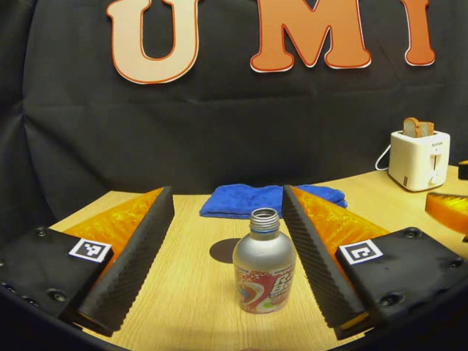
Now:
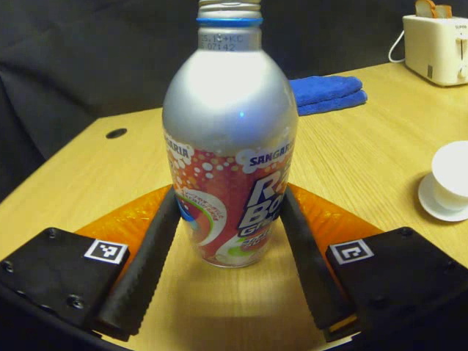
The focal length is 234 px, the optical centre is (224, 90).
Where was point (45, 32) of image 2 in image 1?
[77, 106]
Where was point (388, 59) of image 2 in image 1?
[374, 168]
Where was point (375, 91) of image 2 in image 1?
[355, 199]
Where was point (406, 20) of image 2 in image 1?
[393, 137]
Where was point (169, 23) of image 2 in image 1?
[192, 129]
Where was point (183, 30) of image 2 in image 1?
[205, 142]
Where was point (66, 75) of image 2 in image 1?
[89, 149]
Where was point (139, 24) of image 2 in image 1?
[166, 125]
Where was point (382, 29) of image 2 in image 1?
[372, 144]
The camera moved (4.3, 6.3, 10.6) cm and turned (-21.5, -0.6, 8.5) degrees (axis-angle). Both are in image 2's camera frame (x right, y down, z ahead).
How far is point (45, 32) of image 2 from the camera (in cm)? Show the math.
Match in image 1: (77, 106)
Lens distortion: too large to triangulate
Depth by eye ≈ 43.4 cm
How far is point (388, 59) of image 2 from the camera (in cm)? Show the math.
Match in image 1: (374, 168)
Lens distortion: too large to triangulate
Depth by eye ≈ 52.1 cm
